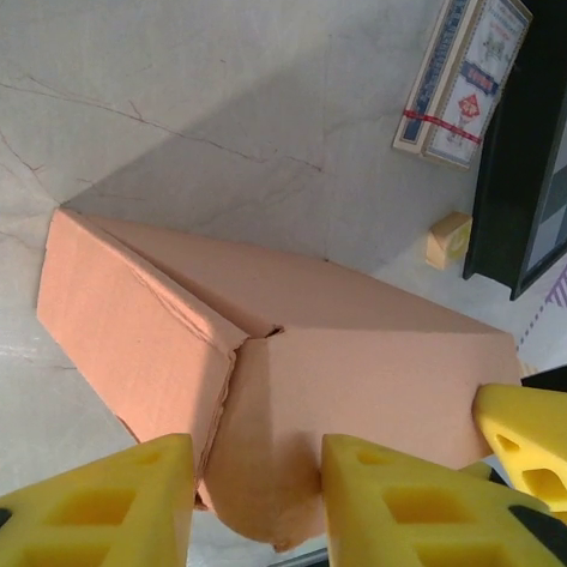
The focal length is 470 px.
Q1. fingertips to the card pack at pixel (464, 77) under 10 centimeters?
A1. No.

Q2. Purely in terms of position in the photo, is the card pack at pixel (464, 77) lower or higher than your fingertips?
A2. In the photo, the card pack at pixel (464, 77) appears higher than the fingertips.

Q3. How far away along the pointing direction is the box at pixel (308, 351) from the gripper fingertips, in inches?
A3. That'd be 0.5 inches.

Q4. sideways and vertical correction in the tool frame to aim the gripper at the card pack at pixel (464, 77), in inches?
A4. Move the gripper 4.2 inches right and 2.4 inches up.

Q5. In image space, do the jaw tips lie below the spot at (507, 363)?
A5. Yes.

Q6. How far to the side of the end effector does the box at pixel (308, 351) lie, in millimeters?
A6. Roughly 11 millimeters right.

